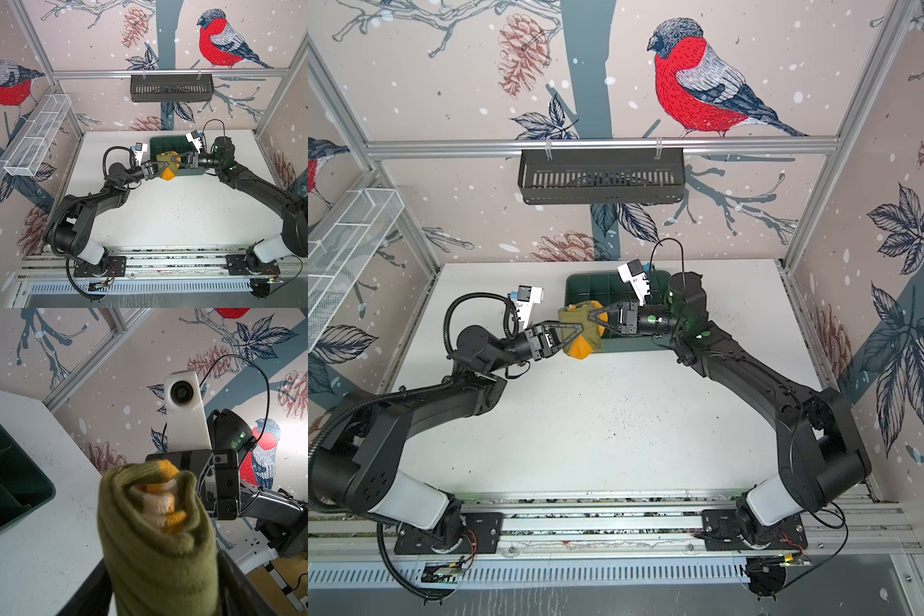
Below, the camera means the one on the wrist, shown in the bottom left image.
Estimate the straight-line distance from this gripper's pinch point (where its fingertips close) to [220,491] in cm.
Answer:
11.1

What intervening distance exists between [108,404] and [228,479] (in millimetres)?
657

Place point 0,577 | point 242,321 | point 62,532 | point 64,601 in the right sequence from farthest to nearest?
point 242,321 > point 62,532 > point 64,601 > point 0,577

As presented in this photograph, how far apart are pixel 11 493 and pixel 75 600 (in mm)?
363

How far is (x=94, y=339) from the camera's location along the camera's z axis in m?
0.646

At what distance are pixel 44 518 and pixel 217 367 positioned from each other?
0.706 m

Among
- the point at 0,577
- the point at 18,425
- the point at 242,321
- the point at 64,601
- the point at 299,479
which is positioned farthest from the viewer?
the point at 299,479

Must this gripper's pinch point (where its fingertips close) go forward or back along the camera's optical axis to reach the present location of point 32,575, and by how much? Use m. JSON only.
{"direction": "forward", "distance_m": 0.210}

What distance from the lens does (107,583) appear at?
0.082 m

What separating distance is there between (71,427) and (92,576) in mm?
789

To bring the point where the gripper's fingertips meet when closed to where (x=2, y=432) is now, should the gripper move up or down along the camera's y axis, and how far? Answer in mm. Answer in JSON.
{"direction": "up", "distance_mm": 99}

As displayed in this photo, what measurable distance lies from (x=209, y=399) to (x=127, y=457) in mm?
401

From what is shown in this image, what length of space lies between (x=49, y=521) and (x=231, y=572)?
0.418 metres

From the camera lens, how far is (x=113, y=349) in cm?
68.9

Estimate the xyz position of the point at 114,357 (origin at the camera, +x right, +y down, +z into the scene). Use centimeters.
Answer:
(-15.6, -39.4, 69.7)

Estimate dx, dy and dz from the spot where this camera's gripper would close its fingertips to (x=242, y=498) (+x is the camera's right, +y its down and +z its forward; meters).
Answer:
(0.147, 0.009, 0.193)

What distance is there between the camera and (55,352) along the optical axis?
585 mm

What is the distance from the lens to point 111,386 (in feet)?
2.346

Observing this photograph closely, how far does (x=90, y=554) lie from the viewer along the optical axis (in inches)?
16.69

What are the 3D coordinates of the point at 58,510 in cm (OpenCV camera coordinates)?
(-22.7, 10.8, 43.2)

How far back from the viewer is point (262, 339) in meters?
0.609

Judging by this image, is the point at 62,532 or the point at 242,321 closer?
the point at 62,532

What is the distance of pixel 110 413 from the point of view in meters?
0.733

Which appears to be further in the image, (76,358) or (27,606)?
(76,358)

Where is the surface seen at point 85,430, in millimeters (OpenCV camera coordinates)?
(-293, -128, 761)

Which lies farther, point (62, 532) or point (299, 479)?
point (299, 479)

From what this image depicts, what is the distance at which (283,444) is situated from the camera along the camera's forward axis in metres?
0.656
